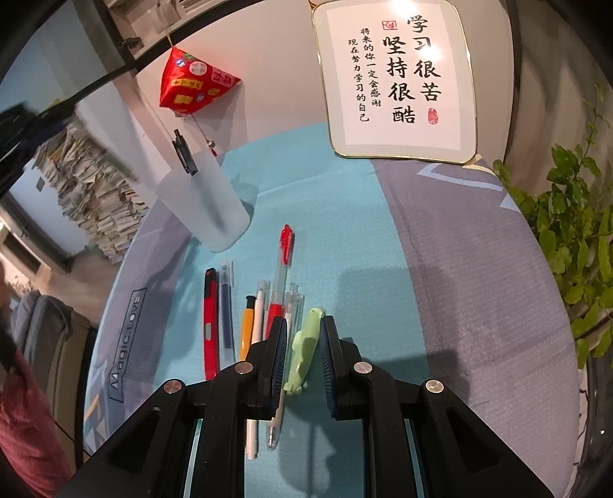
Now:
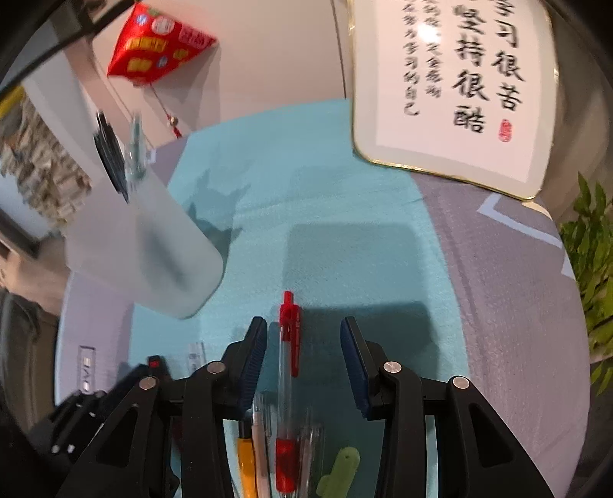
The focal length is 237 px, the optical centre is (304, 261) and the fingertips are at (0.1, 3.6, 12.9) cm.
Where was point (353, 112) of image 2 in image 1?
[329, 125]
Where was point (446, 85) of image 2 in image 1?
[384, 96]
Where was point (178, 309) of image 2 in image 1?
[217, 244]
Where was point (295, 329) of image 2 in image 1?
[287, 239]
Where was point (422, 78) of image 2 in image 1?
[368, 96]
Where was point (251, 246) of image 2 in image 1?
[267, 207]
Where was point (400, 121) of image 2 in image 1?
[358, 127]
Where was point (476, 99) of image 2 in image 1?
[406, 100]
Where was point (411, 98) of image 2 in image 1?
[362, 111]
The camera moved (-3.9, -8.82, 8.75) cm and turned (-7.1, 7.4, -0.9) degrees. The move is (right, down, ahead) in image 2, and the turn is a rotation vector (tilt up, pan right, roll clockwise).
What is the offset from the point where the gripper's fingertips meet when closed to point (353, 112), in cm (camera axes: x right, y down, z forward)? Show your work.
Match in image 1: (329, 125)
Lens distortion: too large to triangulate
Depth ≈ 16.4 cm
Right of the camera ≈ 4.0 cm
Down from the camera ≈ -12.4 cm
Offset = (right, down, depth) - fingertips = (4.0, -12.4, 16.4) - (0.1, 3.6, 12.9) = (3.9, -16.0, 3.5) cm
Between the fingers? no
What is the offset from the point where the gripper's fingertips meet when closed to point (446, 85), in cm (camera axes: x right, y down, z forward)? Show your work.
Match in image 1: (384, 96)
Lens distortion: too large to triangulate
Depth ≈ 12.0 cm
Right of the camera ≈ 11.1 cm
Down from the camera ≈ -13.8 cm
Offset = (right, down, depth) - fingertips = (11.1, -13.8, 12.0) - (0.1, 3.6, 12.9) = (11.0, -17.4, -0.9) cm
Between the fingers? no
